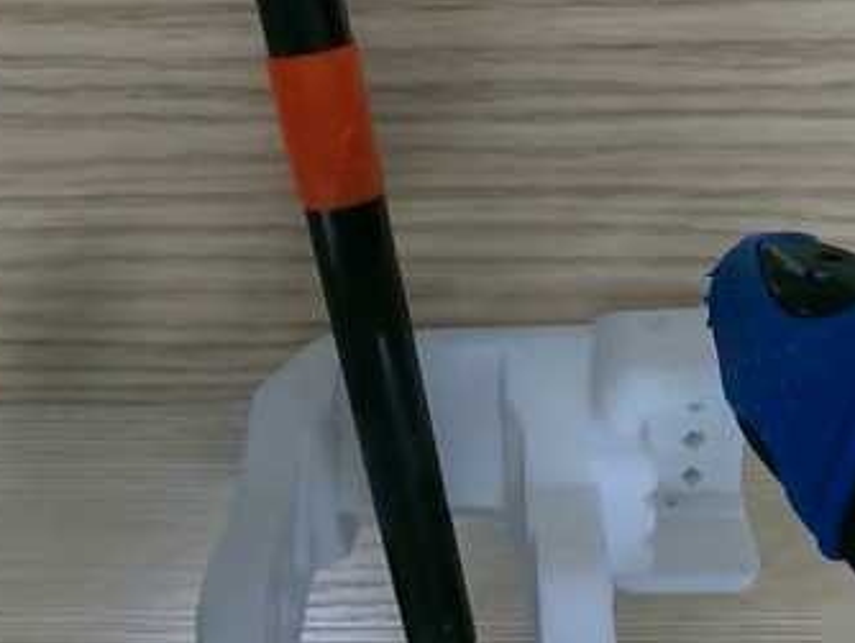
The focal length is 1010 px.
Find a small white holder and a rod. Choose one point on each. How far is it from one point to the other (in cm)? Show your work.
Small white holder: pixel (592, 439), depth ≈ 15.9 cm
Rod: pixel (387, 362), depth ≈ 14.8 cm
Gap across the image ≈ 3.5 cm
Depth gap = 15.9 - 14.8 = 1.1 cm
Straight-line distance = sqrt(gap across the image^2 + depth gap^2) = sqrt(3.5^2 + 1.1^2) = 3.7 cm
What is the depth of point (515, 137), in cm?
16.4
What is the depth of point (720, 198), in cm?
16.6
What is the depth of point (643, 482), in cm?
15.6
